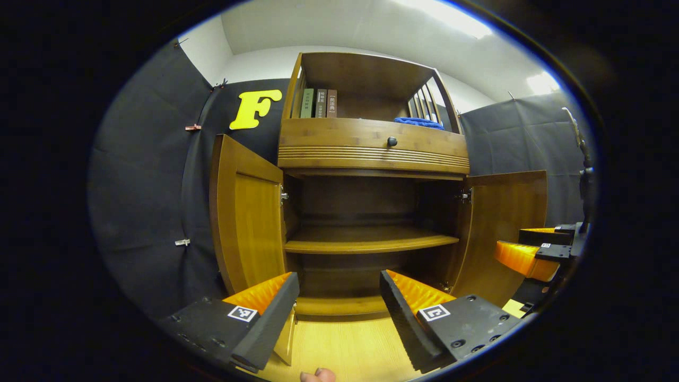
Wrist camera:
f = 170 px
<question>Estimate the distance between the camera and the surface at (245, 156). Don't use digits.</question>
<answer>eighteen centimetres</answer>
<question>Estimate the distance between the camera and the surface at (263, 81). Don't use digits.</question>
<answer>eighty-one centimetres</answer>
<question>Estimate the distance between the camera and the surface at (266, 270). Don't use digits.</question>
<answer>twenty-five centimetres</answer>
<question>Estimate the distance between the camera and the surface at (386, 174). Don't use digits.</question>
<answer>forty-two centimetres</answer>
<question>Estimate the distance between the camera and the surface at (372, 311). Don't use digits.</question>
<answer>forty-four centimetres</answer>
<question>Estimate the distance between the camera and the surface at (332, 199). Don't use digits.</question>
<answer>seventy-seven centimetres</answer>
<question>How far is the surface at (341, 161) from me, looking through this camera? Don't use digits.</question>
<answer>forty centimetres</answer>
